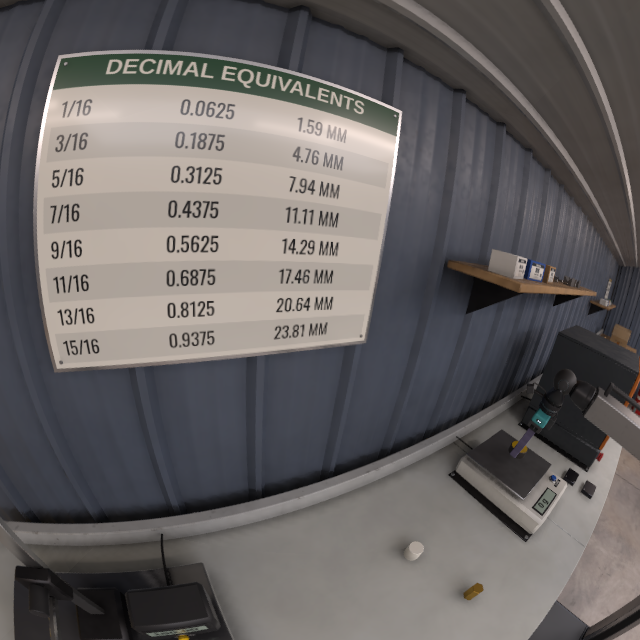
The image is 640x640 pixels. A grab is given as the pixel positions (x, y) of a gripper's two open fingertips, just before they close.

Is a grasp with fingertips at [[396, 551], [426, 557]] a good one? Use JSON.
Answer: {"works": true}

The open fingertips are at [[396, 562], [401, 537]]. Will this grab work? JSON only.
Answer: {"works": false, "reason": "slips"}

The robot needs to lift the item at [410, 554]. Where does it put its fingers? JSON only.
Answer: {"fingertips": [[402, 547], [421, 559]]}

